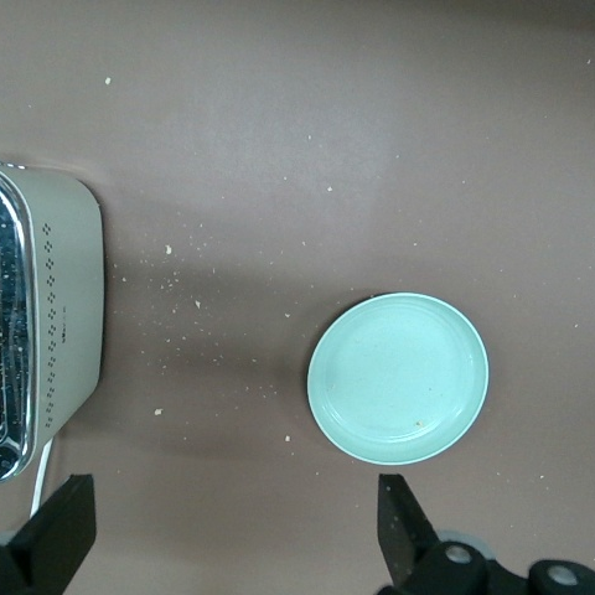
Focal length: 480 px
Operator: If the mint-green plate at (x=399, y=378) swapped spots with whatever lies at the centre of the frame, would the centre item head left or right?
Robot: Right.
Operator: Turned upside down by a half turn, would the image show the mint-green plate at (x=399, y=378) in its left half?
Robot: Yes.
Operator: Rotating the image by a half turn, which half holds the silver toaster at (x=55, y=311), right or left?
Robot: Right.
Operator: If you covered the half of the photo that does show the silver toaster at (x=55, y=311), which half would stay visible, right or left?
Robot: Right.
